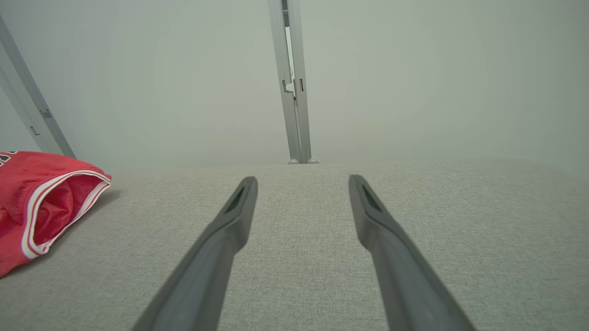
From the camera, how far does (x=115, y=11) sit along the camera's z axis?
664mm

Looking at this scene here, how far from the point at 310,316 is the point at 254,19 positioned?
0.689m

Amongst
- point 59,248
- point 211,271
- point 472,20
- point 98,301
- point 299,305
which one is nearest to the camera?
point 211,271

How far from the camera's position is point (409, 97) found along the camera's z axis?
0.635 metres

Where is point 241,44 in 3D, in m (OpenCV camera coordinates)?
(-0.150, -0.349, 0.650)

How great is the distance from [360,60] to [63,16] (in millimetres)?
966

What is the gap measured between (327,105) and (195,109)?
444 millimetres

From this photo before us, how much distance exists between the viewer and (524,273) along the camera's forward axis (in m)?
0.206

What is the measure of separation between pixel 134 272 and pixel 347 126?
620 millimetres

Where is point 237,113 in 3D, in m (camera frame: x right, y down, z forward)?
(-0.185, -0.169, 0.749)

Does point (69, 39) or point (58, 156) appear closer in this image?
point (58, 156)

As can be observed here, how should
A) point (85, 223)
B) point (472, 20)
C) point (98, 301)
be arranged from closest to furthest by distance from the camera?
point (98, 301) → point (85, 223) → point (472, 20)

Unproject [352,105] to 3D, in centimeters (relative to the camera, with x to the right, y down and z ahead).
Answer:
(17.6, -17.7, 67.4)

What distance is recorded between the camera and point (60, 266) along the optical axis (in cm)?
27.8

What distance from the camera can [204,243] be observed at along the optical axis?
0.234 ft

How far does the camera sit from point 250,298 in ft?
0.704

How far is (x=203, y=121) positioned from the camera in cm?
78.5

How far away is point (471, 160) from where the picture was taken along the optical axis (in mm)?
415

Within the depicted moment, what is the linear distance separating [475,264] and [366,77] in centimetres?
53.7

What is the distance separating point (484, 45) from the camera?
1.798 ft

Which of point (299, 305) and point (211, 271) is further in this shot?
point (299, 305)

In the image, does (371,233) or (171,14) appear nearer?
(371,233)

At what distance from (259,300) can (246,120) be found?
0.623m
